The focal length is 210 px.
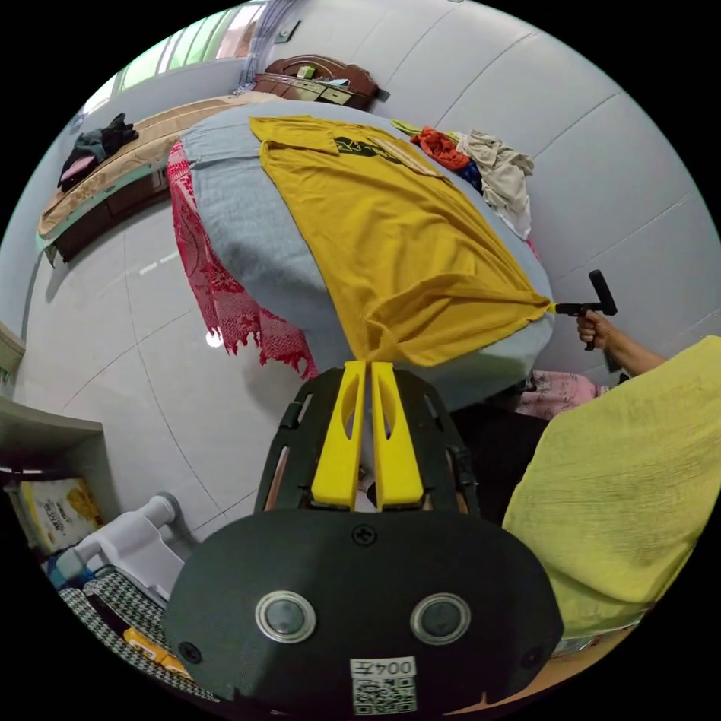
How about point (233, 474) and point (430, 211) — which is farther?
point (233, 474)

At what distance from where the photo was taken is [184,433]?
828 millimetres

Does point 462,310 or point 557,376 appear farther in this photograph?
point 557,376

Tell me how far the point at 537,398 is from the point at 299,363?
1.360m

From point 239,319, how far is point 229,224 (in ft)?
0.793

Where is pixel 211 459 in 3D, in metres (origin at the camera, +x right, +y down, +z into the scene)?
(-0.737, 0.479, 0.841)

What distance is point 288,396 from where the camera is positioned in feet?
3.569

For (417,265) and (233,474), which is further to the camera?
(233,474)

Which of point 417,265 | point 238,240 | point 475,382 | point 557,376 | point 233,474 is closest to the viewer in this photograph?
point 238,240

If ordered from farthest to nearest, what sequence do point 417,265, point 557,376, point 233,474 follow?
point 557,376 > point 233,474 > point 417,265

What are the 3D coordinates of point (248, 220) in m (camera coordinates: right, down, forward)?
(-0.158, -0.197, 0.243)

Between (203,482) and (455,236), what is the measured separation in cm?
137.2

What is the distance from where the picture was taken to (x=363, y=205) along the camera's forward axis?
1.098 feet

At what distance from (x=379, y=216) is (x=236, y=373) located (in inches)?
40.68

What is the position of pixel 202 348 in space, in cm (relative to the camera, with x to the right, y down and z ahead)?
(-87.4, -7.3, 100.6)

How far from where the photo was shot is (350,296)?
25.7 cm

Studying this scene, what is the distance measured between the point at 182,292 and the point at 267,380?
0.832 metres

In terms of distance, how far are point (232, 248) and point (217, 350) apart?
1.017 meters

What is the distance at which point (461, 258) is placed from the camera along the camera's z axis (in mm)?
402

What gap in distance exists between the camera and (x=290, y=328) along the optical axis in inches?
14.90

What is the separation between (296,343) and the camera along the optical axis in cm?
44.7

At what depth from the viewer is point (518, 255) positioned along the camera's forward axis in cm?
63.4

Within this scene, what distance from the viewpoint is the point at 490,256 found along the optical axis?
462 millimetres
